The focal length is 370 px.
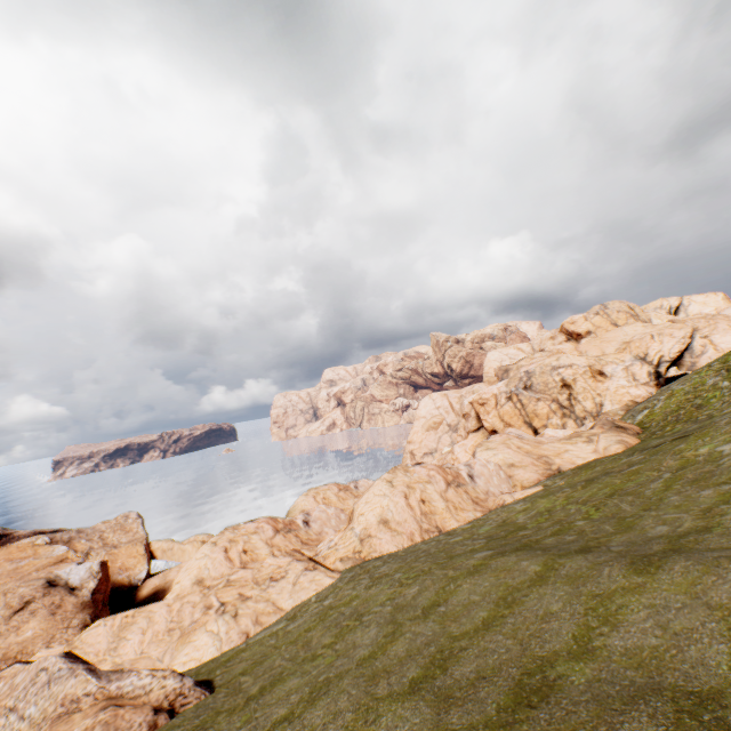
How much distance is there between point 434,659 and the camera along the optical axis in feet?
34.2

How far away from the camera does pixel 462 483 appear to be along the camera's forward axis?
3409cm

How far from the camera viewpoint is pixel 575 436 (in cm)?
4500

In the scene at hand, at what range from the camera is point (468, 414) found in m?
77.0

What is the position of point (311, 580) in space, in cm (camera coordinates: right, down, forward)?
(-349, 1384, 2350)

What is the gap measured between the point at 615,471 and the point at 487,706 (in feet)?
81.0

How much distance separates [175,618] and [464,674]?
65.4ft

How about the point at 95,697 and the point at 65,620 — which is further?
the point at 65,620

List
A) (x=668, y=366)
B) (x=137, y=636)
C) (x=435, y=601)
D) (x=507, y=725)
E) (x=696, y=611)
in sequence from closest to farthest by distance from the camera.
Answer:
(x=507, y=725) → (x=696, y=611) → (x=435, y=601) → (x=137, y=636) → (x=668, y=366)

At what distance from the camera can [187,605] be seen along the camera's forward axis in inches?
880

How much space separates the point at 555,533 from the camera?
18.5m

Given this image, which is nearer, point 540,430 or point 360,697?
point 360,697

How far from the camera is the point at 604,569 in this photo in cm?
1162

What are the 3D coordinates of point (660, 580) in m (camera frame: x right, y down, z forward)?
(8.06, 5.88, 9.98)

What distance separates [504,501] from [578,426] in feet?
115

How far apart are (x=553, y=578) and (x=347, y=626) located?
864 centimetres

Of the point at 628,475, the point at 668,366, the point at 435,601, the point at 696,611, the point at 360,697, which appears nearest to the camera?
the point at 696,611

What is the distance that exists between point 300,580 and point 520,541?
1392 centimetres

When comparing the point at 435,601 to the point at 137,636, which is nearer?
the point at 435,601

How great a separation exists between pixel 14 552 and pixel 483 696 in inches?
2328

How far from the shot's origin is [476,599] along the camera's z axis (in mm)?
13000

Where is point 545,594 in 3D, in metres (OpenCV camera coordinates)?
(5.70, 7.25, 11.58)

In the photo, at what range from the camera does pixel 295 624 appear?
61.4 feet
